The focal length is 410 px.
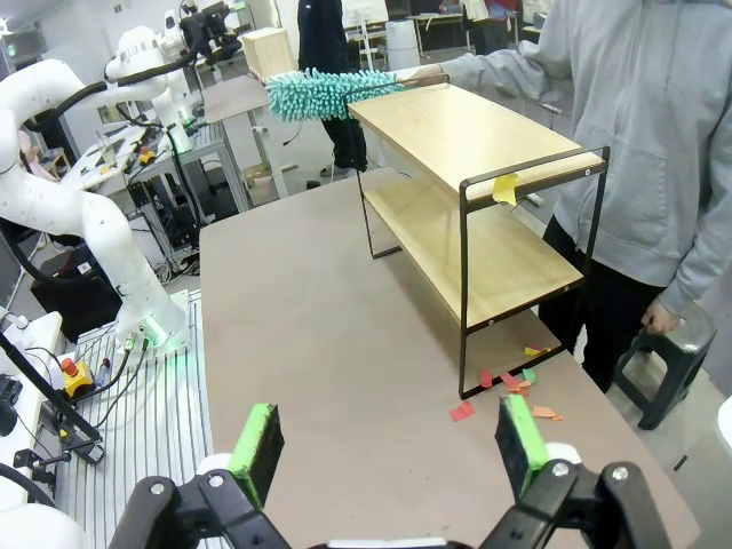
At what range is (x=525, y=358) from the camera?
2.083 ft

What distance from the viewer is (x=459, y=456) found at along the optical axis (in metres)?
0.536

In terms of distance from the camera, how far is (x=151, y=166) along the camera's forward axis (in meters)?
2.051

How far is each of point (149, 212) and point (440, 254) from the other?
219.2cm

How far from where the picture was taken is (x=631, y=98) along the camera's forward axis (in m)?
0.491

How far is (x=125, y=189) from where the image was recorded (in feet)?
7.155

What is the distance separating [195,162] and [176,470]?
2.381 meters

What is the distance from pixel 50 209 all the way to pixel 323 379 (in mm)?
640

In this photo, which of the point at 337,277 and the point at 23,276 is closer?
the point at 337,277

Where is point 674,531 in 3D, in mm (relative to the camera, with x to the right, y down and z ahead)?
(417, 334, 364)

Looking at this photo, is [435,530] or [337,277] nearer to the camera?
[435,530]

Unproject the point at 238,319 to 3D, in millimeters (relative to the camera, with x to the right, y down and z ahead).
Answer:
(-259, 77, 824)

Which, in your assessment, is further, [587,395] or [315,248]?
[315,248]

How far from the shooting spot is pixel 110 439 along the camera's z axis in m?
0.786

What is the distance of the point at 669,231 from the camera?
0.545 m

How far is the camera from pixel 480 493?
1.600 feet

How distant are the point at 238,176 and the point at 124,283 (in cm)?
168.7

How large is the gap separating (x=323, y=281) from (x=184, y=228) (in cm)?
190.9

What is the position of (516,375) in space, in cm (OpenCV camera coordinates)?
(24.2, 14.8, 61.6)

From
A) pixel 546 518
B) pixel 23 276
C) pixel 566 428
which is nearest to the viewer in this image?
pixel 546 518

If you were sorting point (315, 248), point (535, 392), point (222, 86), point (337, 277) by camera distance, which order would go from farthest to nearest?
1. point (222, 86)
2. point (315, 248)
3. point (337, 277)
4. point (535, 392)

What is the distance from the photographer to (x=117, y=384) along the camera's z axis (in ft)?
2.974

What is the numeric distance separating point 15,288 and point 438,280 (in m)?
4.093
